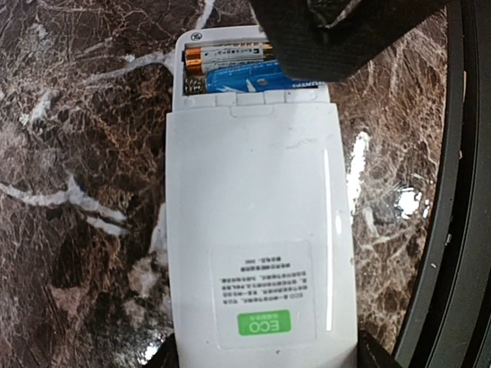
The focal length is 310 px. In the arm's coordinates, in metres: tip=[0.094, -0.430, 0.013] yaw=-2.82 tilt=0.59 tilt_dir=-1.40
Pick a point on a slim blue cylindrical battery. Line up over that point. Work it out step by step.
Slim blue cylindrical battery: pixel (264, 76)
Where the gripper would land: (270, 348)
Gap right in the picture ≈ -0.001 m
Gap up in the picture ≈ 0.089 m
Picture right, in the arm's axes = (cos(yaw), sin(yaw)) = (cos(-2.82), sin(-2.82)) = (-0.949, -0.316)
Picture up, in the arm's axes = (-sin(yaw), cos(yaw)) = (0.316, -0.949)
Move = gap right × picture right + gap up × picture up = -0.001 × (-0.949, -0.316) + 0.089 × (0.316, -0.949) = (0.029, -0.084) m
Target = tip + move = (0.094, -0.430) + (0.029, -0.084) = (0.123, -0.514) m
Length of the move = √(0.029² + (-0.084)²) = 0.089 m
Lined up before the move (within 0.02 m)? 0.089 ≥ 0.02, so no
